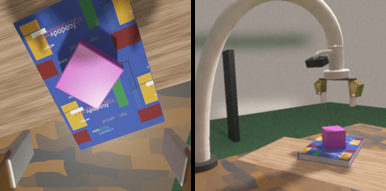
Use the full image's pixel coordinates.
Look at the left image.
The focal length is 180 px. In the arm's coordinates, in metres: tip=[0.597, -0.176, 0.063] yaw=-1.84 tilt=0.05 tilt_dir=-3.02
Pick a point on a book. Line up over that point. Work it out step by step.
Book: at (112, 37)
Going straight down, the gripper lands at: (95, 105)
Gap right in the picture ≈ 0.025 m
Gap up in the picture ≈ 0.074 m
Picture right, in the arm's axes = (cos(yaw), sin(yaw)) = (cos(-1.84), sin(-1.84)) = (-0.266, -0.964)
Picture up, in the arm's axes = (-sin(yaw), cos(yaw)) = (0.964, -0.266)
Move = gap right · picture right + gap up · picture up = 0.025 · (-0.266, -0.964) + 0.074 · (0.964, -0.266) = (0.065, -0.044) m
New position = tip + move = (0.597, -0.176) + (0.065, -0.044) = (0.662, -0.220) m
Length of the move = √(0.065² + (-0.044)²) = 0.078 m
Lined up to begin with (within 0.02 m)? 0.078 ≥ 0.02, so no
